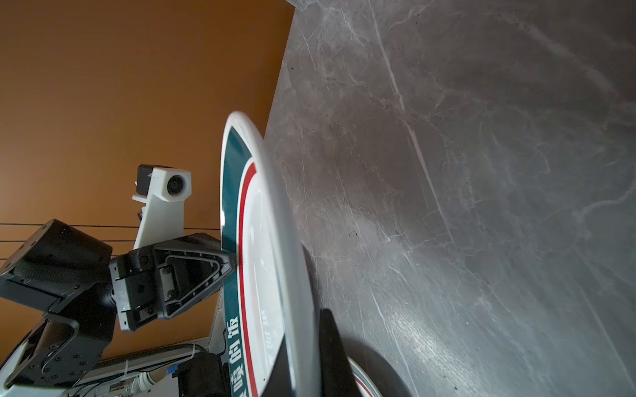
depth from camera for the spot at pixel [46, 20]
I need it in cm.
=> Around 36.8 centimetres.
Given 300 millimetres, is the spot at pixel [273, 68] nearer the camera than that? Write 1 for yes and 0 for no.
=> 0
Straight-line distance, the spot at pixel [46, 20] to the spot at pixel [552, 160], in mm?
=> Around 716 millimetres.
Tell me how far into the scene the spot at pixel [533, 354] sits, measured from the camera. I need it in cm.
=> Around 17.7 centimetres.
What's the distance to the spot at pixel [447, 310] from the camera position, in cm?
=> Around 22.4 centimetres.
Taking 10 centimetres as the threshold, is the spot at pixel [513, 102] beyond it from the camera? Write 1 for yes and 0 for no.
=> 1
